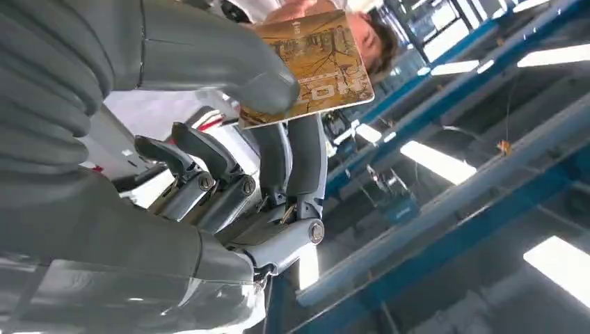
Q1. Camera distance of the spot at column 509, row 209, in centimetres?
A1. 203.0cm from the camera.

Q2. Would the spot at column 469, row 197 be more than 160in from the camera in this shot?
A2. no

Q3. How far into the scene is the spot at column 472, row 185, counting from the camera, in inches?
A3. Maybe 88.3in.

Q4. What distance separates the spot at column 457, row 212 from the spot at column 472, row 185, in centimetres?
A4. 23.1cm

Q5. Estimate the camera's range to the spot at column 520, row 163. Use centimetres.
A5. The camera is 217.2cm from the spot at column 520, row 163.

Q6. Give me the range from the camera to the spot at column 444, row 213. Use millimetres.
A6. It's roughly 2294mm from the lens.

